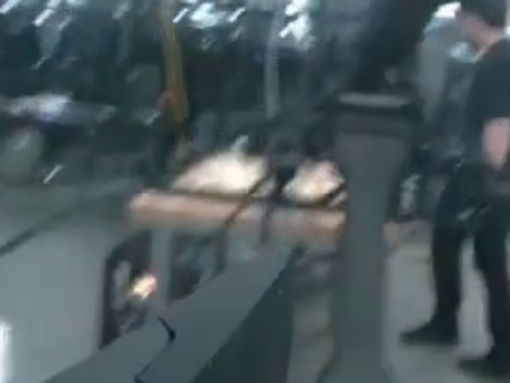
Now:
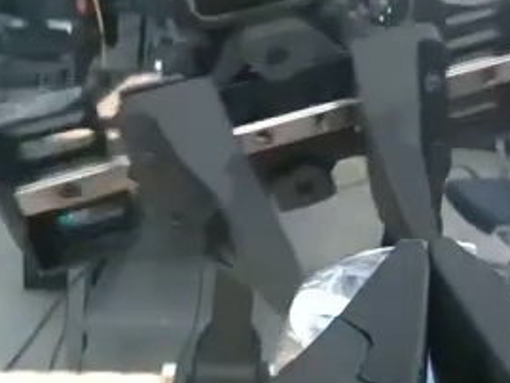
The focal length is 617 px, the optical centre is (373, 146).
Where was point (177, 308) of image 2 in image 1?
out of view
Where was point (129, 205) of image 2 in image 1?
moved
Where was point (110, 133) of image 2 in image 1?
out of view
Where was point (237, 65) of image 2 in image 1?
moved
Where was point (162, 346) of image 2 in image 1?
out of view
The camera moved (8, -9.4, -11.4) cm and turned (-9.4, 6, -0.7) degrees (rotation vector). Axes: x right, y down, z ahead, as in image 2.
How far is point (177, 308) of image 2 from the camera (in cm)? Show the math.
Match in image 1: out of view, so can't triangulate
Depth ≈ 214.5 cm
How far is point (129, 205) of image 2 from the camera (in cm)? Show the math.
Match in image 1: it moved, so can't triangulate
Depth ≈ 20.0 cm
